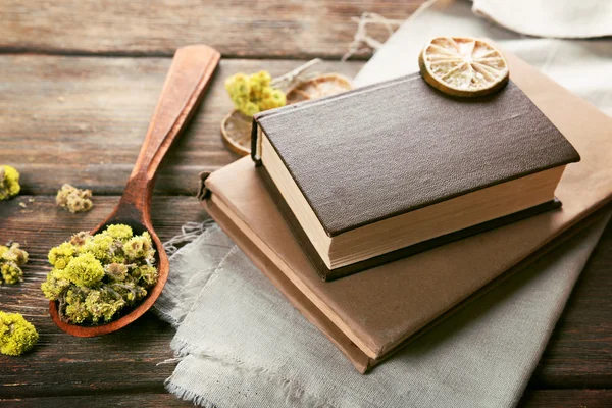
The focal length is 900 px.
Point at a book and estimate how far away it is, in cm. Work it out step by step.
Pixel: (405, 168)
Opposite edges: (270, 181), (576, 153)
Apparent size = √((576 - 270)² + (181 - 153)²) = 307 px
True size ≈ 15.1 cm
Depth = focal length × true size / apparent size = 900 × 15.1 / 307 = 44.3 cm
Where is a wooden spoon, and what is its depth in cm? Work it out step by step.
Pixel: (147, 165)
Opposite edges: (98, 335), (198, 45)
Apparent size = √((198 - 98)² + (335 - 45)²) = 307 px
True size ≈ 17.5 cm
Depth = focal length × true size / apparent size = 900 × 17.5 / 307 = 51.3 cm
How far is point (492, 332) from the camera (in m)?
0.443
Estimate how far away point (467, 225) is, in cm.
45.5
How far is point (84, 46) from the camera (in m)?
0.584
